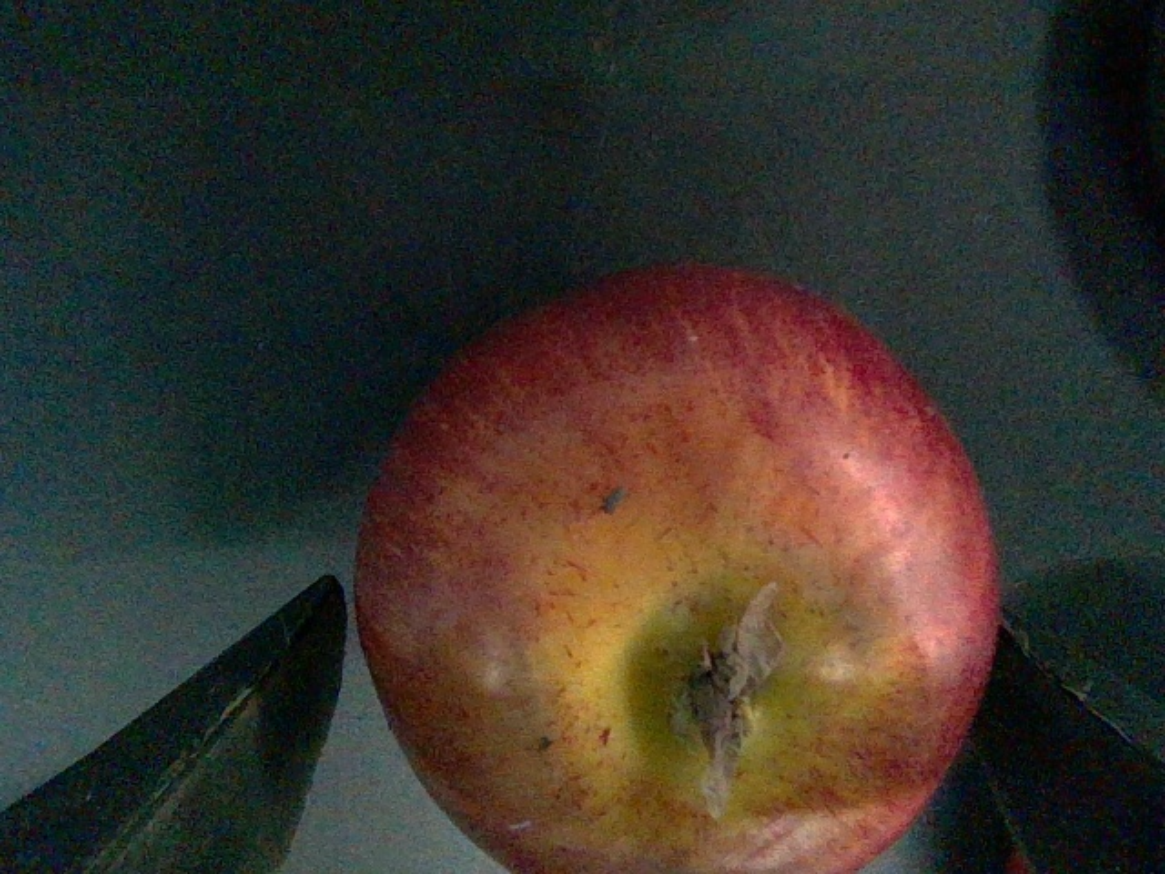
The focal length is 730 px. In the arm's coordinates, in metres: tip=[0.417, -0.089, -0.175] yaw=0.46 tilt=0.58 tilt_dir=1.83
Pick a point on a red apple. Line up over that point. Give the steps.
Red apple: at (674, 548)
Spot straight below the gripper: (640, 608)
Gap right in the picture ≈ -0.005 m, ignoring height (the point only appears right of the landing spot because of the viewpoint)
Gap up in the picture ≈ 0.012 m
Picture right, in the arm's axes = (cos(yaw), sin(yaw)) = (cos(0.46), sin(0.46)) = (0.896, 0.444)
Picture up, in the arm's axes = (-sin(yaw), cos(yaw)) = (-0.444, 0.896)
Move = gap right * picture right + gap up * picture up = -0.005 * (0.896, 0.444) + 0.012 * (-0.444, 0.896) = (-0.010, 0.009) m
New position = tip + move = (0.417, -0.089) + (-0.010, 0.009) = (0.407, -0.080) m
Length of the move = sqrt((-0.010)^2 + 0.009^2) = 0.013 m
Lined up to begin with (within 0.02 m)? 0.013 < 0.02, so yes
